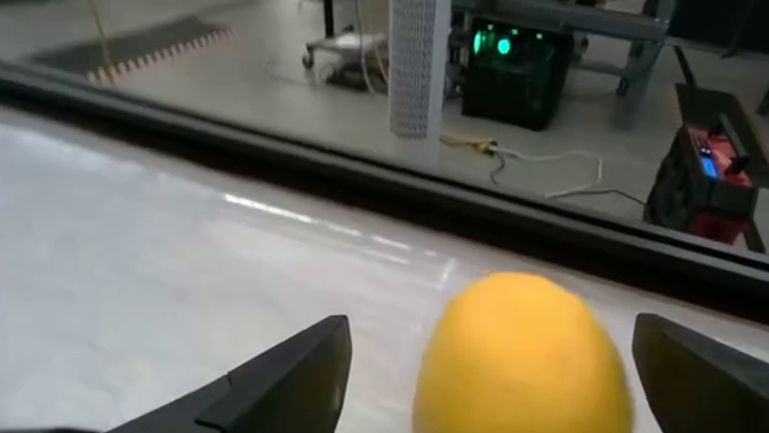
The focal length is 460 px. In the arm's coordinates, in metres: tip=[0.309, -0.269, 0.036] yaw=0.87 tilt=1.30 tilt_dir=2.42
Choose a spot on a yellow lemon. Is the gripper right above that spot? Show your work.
Yellow lemon: at (518, 391)
Spot straight below the gripper: (496, 335)
Gap right in the picture: about 0.004 m
Gap up in the picture: about -0.015 m
Picture right, in the arm's axes = (cos(yaw), sin(yaw)) = (cos(0.87), sin(0.87)) = (0.645, 0.764)
Picture up, in the arm's axes = (-sin(yaw), cos(yaw)) = (-0.764, 0.645)
Move = gap right * picture right + gap up * picture up = 0.004 * (0.645, 0.764) + (-0.015) * (-0.764, 0.645) = (0.014, -0.007) m
Goal = tip + move = (0.309, -0.269) + (0.014, -0.007) = (0.323, -0.276) m
Length of the move = sqrt(0.014^2 + (-0.007)^2) = 0.016 m
Lined up (within 0.02 m)? 0.016 < 0.02, so yes
